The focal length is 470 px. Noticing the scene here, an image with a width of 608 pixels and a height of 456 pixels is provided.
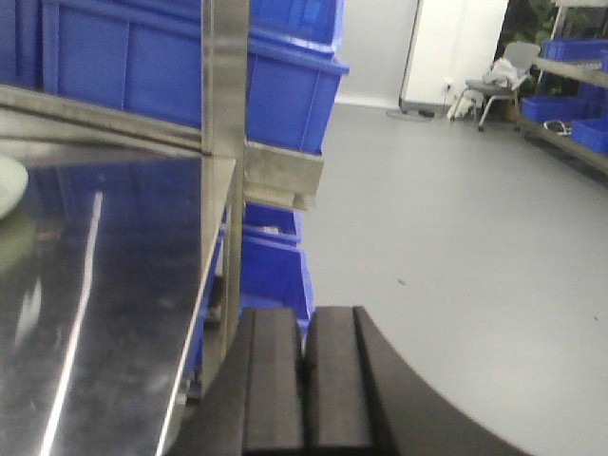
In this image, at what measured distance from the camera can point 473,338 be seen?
1650mm

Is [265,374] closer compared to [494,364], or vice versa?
[265,374]

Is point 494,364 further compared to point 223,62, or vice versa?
point 494,364

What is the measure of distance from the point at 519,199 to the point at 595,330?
4.222 ft

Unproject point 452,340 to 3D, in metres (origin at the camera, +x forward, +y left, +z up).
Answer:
(1.633, -0.514, -0.446)

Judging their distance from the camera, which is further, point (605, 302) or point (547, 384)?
point (605, 302)

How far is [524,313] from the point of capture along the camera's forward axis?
1806mm

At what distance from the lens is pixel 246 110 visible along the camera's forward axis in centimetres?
67.0

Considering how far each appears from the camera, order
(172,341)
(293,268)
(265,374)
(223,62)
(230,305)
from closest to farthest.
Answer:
(265,374) → (172,341) → (223,62) → (230,305) → (293,268)

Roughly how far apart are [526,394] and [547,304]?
1.860 ft

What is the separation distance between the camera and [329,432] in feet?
0.259

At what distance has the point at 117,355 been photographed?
291mm

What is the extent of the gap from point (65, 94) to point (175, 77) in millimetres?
169

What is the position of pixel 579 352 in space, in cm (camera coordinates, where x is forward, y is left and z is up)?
(161.9, -94.3, -48.3)

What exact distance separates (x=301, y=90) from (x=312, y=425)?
67.8 centimetres

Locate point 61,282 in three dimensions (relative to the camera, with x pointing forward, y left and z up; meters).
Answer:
(0.360, 0.184, -0.054)

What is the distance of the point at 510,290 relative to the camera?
76.84 inches

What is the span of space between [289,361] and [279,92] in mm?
665

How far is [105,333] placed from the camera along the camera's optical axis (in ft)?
1.017

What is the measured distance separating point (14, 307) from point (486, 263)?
2089 mm

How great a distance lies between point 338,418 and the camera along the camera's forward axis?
0.268 ft

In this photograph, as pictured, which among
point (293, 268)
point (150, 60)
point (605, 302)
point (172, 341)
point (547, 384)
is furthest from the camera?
point (605, 302)

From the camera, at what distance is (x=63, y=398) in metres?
0.256
